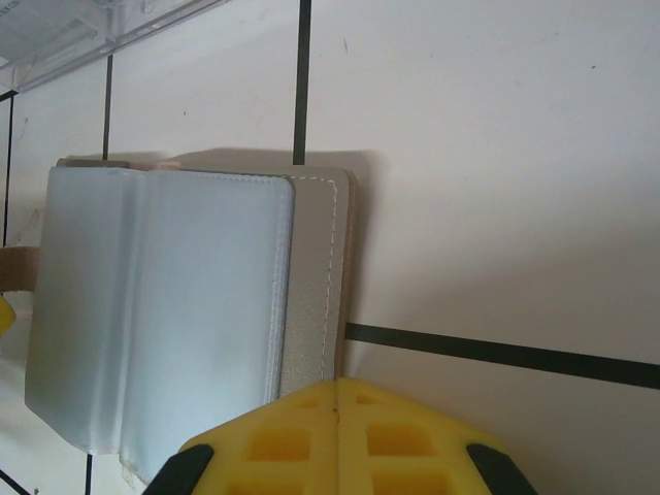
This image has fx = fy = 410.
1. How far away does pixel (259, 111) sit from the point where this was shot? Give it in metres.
around 0.116m
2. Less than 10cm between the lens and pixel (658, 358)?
yes
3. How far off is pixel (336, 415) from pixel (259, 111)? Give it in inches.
around 3.3in
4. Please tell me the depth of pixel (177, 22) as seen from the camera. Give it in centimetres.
around 13.9cm
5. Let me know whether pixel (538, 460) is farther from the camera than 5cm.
yes
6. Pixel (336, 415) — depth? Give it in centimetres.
around 7.3cm
